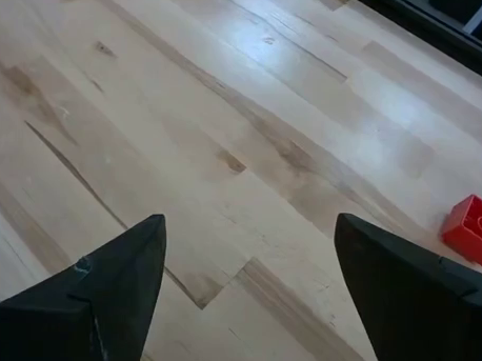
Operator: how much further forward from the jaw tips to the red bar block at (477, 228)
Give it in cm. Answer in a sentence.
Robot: The gripper's remaining advance to be level with the red bar block at (477, 228) is 9.3 centimeters.
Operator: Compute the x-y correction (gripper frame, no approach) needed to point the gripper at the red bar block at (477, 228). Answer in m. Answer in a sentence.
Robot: In the tool frame, pointing the fingers straight at the red bar block at (477, 228) calls for a shift of 0.148 meters to the right and 0.053 meters down.
